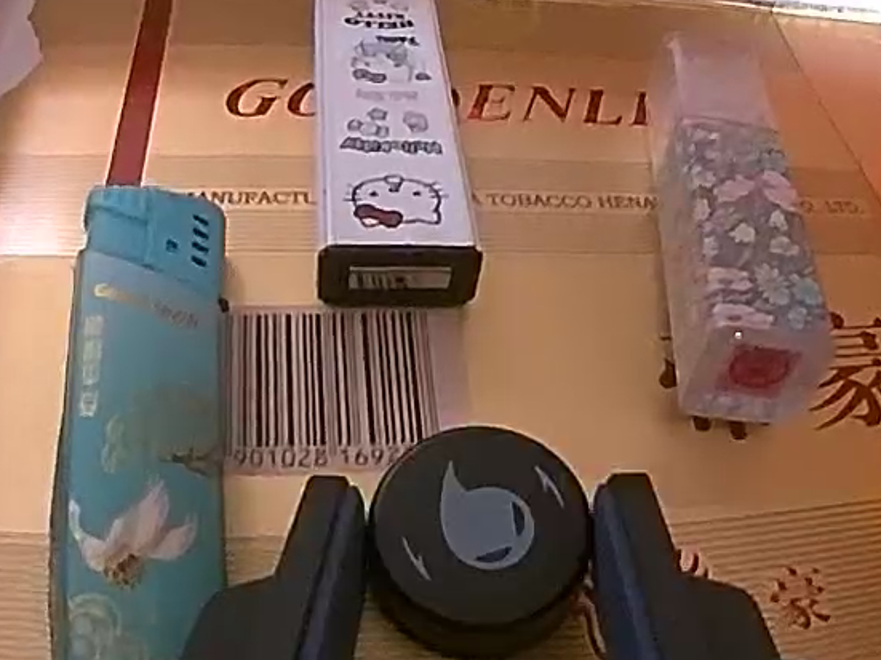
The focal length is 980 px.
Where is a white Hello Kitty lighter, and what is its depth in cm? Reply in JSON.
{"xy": [394, 151], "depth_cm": 16.1}
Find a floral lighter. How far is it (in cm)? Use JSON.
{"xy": [729, 246], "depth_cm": 14.7}
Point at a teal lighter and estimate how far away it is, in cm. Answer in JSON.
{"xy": [138, 414], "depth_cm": 12.2}
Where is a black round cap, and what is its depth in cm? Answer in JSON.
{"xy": [482, 550], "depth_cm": 12.0}
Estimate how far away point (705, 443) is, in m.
0.149
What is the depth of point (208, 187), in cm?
16.7
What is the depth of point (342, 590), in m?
0.101
